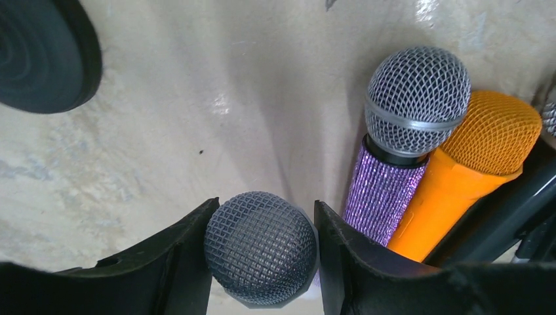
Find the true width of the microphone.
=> It's about 44 millimeters across.
